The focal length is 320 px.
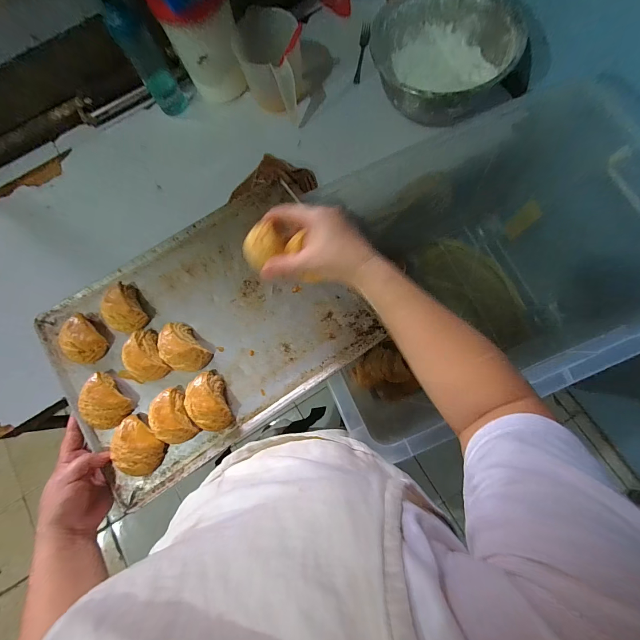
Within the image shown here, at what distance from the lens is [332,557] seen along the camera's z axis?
7.43 inches

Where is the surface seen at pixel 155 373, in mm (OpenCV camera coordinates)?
(-238, 77, 461)

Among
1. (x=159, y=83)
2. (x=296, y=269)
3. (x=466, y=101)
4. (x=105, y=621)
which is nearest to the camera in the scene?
(x=105, y=621)

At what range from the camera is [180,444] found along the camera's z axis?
453 mm

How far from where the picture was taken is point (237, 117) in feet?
2.768

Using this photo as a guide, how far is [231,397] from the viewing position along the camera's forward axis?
0.466 meters

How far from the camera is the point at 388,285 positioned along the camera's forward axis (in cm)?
35.6

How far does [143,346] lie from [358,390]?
1.511ft

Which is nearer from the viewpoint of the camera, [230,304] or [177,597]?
[177,597]

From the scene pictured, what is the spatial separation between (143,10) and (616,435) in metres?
1.961

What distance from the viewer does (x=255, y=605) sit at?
183 mm

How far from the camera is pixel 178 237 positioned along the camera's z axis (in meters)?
0.531

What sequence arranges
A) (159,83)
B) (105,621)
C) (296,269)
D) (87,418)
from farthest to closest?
1. (159,83)
2. (87,418)
3. (296,269)
4. (105,621)

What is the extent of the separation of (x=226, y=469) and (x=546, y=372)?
0.461 metres

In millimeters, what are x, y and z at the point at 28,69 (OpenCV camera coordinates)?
(-713, -612, 779)

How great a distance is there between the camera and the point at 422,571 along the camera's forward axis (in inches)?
6.69

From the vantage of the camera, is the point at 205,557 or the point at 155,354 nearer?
the point at 205,557

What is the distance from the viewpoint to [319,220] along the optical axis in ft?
1.240

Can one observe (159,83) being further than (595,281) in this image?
Yes

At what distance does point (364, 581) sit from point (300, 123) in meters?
0.902

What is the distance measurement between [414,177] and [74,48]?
88.5 cm

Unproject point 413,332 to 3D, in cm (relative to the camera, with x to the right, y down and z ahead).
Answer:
(10.5, 1.4, 35.8)

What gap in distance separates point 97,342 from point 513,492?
53.2 centimetres
